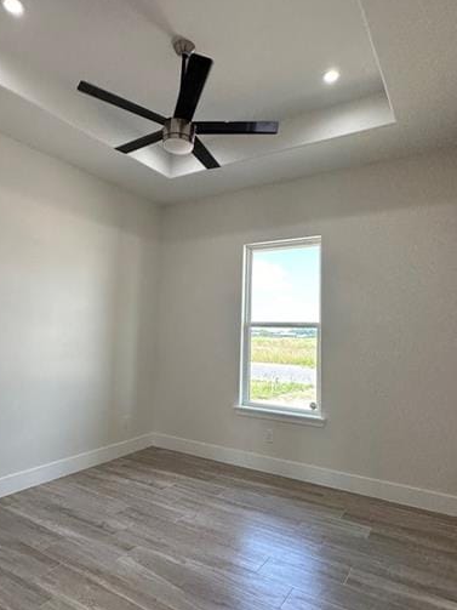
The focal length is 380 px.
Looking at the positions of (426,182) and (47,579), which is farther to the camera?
(426,182)

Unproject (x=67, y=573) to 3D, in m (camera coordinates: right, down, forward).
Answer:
(-0.90, 1.48, 2.08)

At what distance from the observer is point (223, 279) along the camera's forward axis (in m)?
4.21

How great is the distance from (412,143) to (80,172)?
3.00 m

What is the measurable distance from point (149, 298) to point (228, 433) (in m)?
1.79

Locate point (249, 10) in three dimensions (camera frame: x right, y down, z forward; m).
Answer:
(0.11, -1.69, 2.17)

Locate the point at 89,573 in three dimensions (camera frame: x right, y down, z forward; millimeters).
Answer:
(-778, 1487, 2088)

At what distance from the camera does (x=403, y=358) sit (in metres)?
3.22

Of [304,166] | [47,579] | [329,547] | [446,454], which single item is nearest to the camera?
[47,579]

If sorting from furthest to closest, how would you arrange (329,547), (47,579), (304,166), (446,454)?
(304,166), (446,454), (329,547), (47,579)

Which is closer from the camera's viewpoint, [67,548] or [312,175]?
[67,548]

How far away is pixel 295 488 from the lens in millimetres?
3377

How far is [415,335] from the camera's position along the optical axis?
320 centimetres

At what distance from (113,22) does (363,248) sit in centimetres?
256

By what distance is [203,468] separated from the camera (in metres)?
3.76

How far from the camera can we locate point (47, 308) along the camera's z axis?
340cm

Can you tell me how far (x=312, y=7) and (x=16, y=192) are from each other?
2.57 m

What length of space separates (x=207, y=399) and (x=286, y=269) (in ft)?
5.41

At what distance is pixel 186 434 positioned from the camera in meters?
4.29

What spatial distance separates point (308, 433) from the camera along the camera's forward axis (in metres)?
3.58

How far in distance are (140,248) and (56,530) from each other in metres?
2.89

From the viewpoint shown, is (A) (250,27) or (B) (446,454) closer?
(A) (250,27)

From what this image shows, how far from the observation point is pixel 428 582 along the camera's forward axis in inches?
85.0
